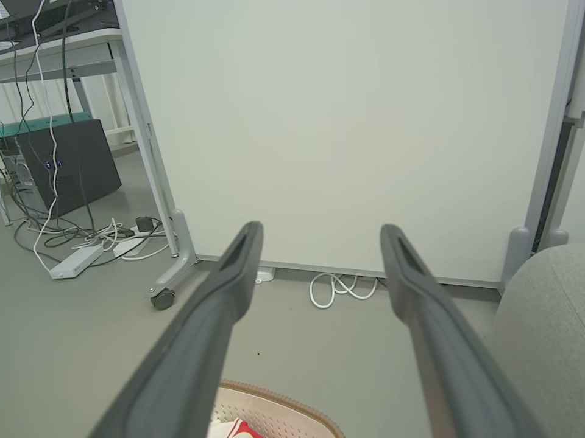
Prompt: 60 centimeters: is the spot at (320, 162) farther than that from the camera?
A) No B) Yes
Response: B

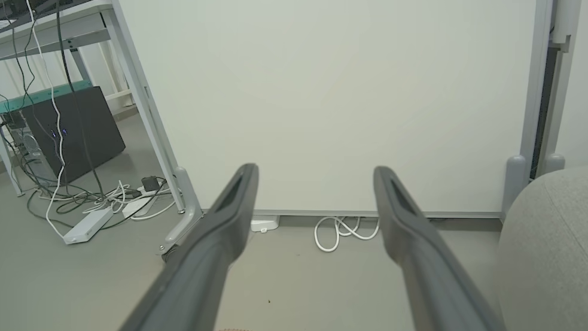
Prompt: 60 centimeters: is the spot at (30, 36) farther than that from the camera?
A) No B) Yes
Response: B

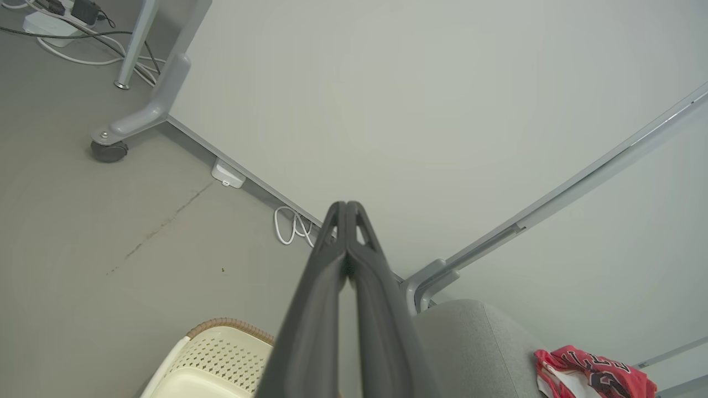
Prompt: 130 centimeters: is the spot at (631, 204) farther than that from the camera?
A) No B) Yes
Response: A

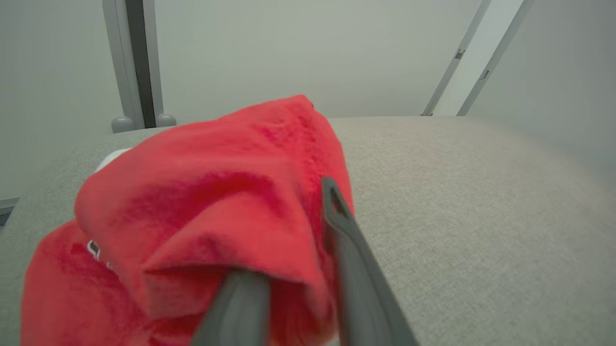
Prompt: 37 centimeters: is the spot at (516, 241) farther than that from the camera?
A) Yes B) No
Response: B

